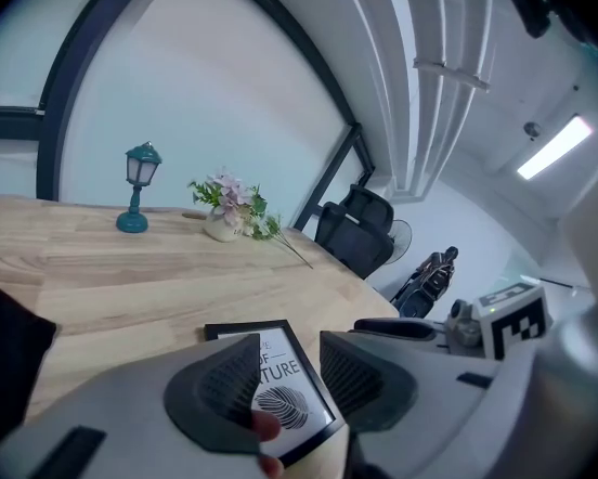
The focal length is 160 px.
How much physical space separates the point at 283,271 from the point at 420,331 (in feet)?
1.25

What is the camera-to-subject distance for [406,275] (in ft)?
8.31

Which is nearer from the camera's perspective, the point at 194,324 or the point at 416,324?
the point at 416,324

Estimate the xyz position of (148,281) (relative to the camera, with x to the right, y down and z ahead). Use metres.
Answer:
(-0.244, 0.064, 0.198)

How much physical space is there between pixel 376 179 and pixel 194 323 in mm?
2383

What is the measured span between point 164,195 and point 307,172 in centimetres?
104.8

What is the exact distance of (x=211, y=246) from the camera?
0.39 metres

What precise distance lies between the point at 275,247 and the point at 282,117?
82.1cm

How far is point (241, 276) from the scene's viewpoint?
350 millimetres

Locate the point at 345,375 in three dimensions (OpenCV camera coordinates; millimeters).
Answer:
(25, 69, 66)

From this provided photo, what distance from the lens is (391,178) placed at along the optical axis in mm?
1952

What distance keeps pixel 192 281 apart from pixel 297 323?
225mm

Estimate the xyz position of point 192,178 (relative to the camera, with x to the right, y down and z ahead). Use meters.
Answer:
(-0.532, -0.319, 0.703)

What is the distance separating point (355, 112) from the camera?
1.13 metres

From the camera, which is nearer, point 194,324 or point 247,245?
point 194,324

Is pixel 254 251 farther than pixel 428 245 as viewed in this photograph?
No

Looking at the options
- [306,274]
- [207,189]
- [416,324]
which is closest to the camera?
[416,324]

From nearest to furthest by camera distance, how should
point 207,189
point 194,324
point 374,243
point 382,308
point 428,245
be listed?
point 194,324 < point 207,189 < point 382,308 < point 374,243 < point 428,245

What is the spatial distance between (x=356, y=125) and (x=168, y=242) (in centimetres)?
163.8

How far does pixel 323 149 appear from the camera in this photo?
1.29 metres

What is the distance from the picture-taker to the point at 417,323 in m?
0.16

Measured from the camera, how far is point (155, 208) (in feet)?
1.26

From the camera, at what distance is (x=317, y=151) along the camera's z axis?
1.26 m
